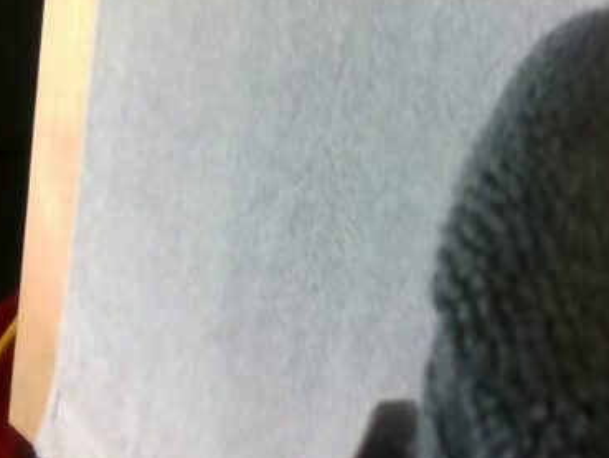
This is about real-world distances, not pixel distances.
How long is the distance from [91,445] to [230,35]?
31.4 cm

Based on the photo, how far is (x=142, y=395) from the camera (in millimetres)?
646

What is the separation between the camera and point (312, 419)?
0.54 m

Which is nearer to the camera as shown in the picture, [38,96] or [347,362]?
[347,362]

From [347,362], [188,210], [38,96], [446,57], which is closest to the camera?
[446,57]

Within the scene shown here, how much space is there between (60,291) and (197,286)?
0.15 meters

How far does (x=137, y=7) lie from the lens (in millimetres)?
585

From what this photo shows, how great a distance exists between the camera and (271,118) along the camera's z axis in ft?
1.71

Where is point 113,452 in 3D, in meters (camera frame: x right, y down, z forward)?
(-0.124, 0.146, 0.681)

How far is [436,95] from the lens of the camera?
441 mm

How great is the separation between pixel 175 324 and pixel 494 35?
28.5 centimetres

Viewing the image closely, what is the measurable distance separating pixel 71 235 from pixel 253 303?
17.6 cm

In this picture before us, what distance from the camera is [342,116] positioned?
0.48m

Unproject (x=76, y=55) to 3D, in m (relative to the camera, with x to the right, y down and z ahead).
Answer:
(-0.139, -0.107, 0.638)

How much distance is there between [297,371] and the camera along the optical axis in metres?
0.54

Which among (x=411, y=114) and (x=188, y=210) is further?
(x=188, y=210)

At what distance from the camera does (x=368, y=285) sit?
491 millimetres

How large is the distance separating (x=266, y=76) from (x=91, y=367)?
264 millimetres

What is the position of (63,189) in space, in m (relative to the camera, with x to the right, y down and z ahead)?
(-0.155, -0.026, 0.675)

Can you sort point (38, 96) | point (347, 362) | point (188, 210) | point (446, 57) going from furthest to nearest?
1. point (38, 96)
2. point (188, 210)
3. point (347, 362)
4. point (446, 57)

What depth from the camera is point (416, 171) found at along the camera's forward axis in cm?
45.6

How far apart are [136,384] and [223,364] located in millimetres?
92
